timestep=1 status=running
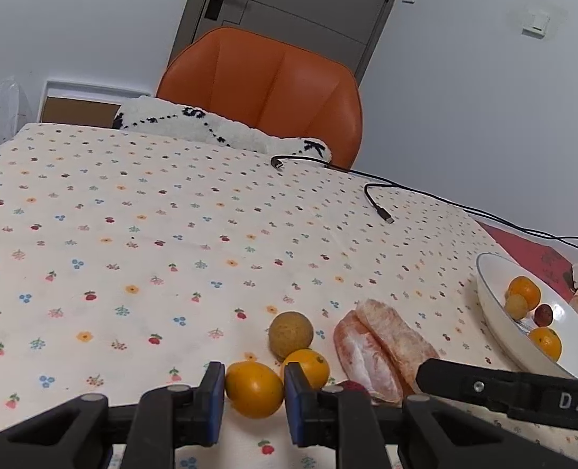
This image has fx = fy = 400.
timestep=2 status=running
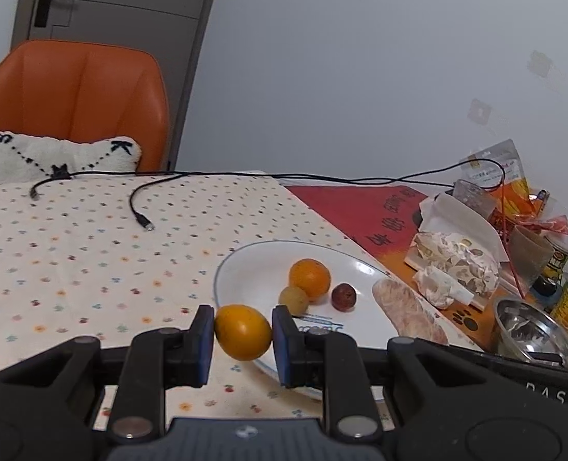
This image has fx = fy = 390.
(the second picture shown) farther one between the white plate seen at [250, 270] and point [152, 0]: Point [152, 0].
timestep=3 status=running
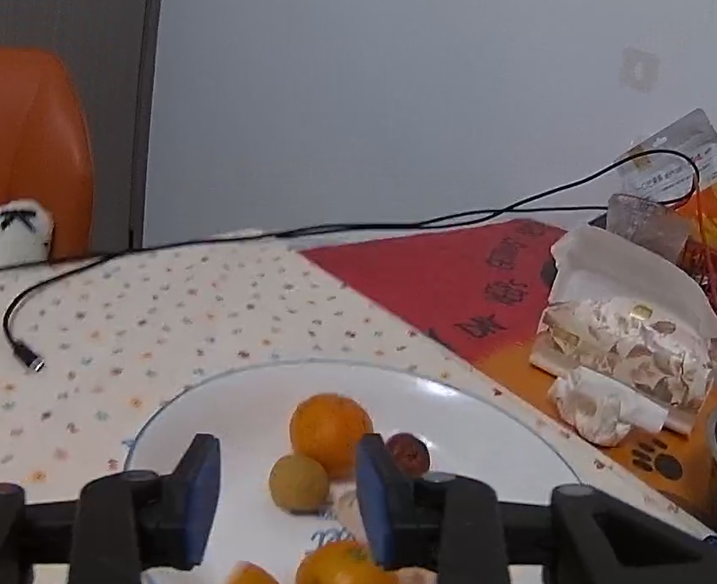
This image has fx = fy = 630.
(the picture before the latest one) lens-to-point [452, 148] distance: 0.888 meters.
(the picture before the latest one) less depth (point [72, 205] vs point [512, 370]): Point [512, 370].
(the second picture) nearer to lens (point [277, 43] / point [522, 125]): Point [522, 125].
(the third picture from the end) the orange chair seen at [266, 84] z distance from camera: 0.913 meters.
